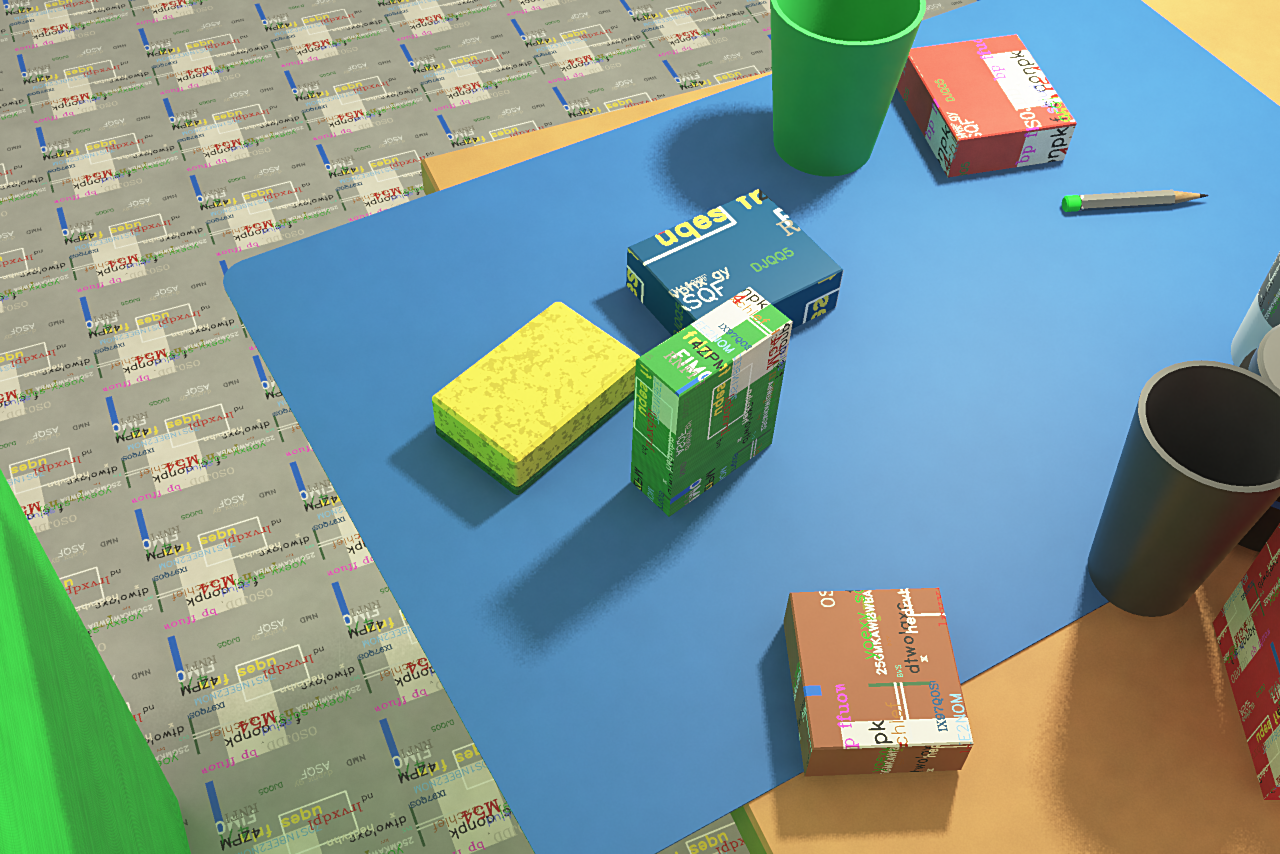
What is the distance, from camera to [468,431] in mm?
686

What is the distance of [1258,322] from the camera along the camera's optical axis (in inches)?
28.95

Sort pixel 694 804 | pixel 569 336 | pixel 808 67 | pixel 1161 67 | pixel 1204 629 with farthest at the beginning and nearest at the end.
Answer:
pixel 1161 67
pixel 808 67
pixel 569 336
pixel 1204 629
pixel 694 804

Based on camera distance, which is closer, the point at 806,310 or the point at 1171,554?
the point at 1171,554

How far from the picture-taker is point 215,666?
1.398 meters

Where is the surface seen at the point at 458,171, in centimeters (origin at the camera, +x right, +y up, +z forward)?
(-10.8, 15.2, 84.1)

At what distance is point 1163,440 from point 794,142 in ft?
0.975

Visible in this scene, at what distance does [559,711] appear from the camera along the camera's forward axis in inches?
24.49

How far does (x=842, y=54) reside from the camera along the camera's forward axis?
2.506 feet

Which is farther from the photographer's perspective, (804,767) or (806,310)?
(806,310)

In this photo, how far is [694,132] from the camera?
0.868m

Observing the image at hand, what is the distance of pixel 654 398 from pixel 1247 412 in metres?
0.258

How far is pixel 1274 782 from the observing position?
598mm

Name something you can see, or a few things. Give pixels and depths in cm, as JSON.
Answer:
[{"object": "box", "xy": [733, 263], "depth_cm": 75.6}]

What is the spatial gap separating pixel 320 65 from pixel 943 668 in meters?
1.616

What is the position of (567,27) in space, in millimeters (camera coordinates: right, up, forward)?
(-105, 581, 2062)

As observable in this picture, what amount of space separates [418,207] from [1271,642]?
502 millimetres

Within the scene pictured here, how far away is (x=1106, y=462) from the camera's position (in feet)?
2.356
